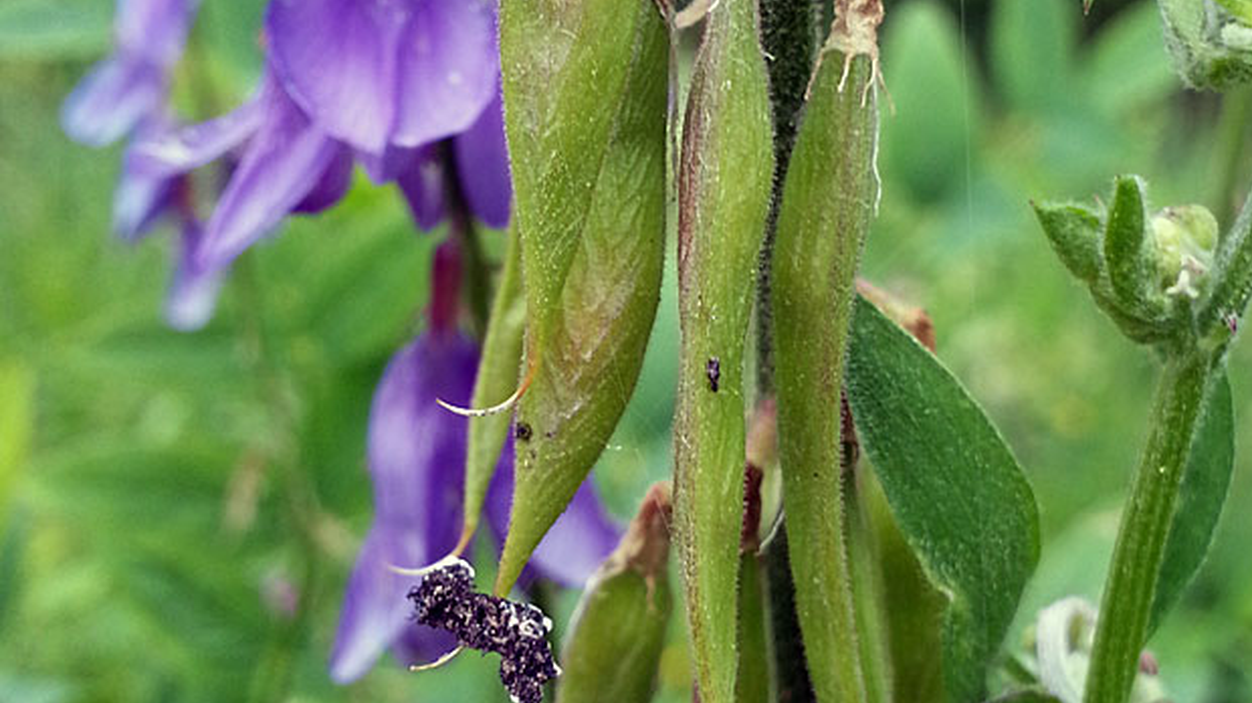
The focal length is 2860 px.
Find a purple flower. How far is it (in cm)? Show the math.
Position in the image: (435, 495)
Endpoints: (414, 661), (455, 253)
Size in the image = √((455 − 414)² + (661 − 253)²) = 410 px
Real size ≈ 1.6 cm
Depth = focal length × real size / size in the image = 2860 × 1.6 / 410 = 11.2 cm
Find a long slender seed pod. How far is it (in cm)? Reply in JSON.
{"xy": [812, 407], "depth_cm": 7.8}
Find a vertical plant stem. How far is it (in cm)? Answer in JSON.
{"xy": [794, 53], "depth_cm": 8.3}
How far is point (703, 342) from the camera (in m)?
0.075
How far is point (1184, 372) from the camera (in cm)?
8.2
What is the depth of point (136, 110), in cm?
13.4
